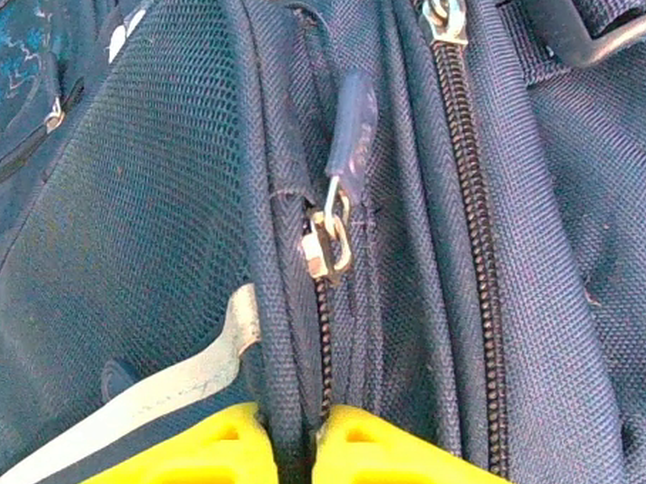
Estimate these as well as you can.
Is pixel <313, 451> more in the foreground than pixel <178, 298>?

yep

Measure how far pixel <313, 451> and the zipper located at <332, 242> are from each other. Answer in cm.

3.2

Estimate depth: the zipper located at <332, 242>. Answer in cm.

9.1

How far back from the lens is pixel <635, 457>? Answer in cm.

11.1

What distance is pixel <224, 383> from the camera at? Answer in cm.

9.7

Say the depth of pixel <485, 214>. Answer in cm.

10.0

What's the 3D distance pixel <226, 274> to pixel <485, 214>? Answer in cm.

4.7

